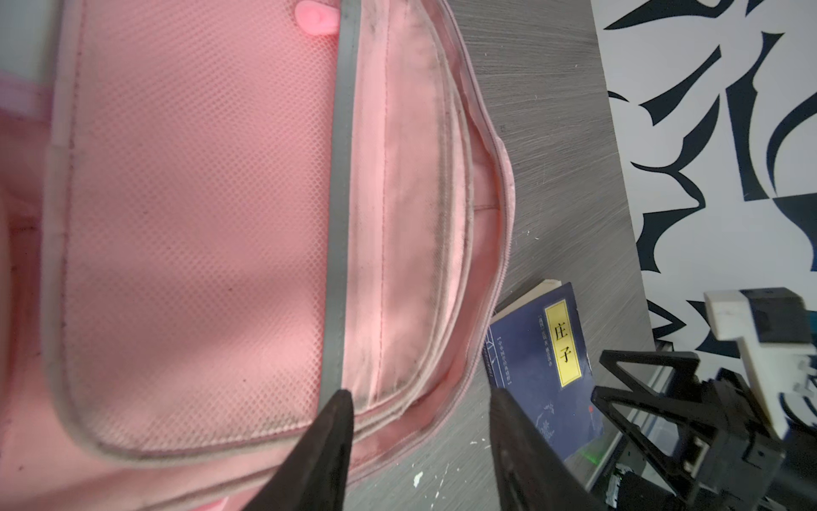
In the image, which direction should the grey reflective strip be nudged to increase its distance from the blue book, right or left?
Left.
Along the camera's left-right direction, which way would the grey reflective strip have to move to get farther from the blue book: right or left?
Left.
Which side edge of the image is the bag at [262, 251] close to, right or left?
Left.
